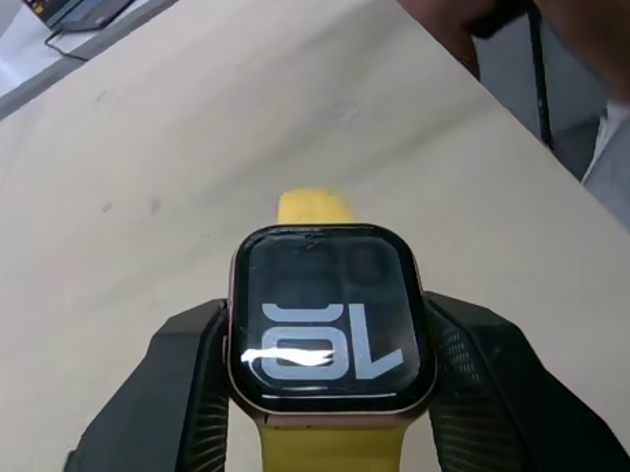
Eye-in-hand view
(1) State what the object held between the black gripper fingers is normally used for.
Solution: It is normally worn on the wrist to tell the time and show notifications.
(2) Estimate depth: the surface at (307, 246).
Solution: 9.8 centimeters
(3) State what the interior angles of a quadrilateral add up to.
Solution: The interior angles of a quadrilateral add up to 360 degrees.
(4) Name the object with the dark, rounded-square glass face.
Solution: A smartwatch.
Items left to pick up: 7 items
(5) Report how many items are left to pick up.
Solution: 7 items
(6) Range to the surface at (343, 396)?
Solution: 7.8 centimeters
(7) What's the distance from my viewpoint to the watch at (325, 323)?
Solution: 8.6 centimeters
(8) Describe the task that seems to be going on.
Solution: Gripping and handling a smartwatch.
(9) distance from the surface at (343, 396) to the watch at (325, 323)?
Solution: 1.3 centimeters
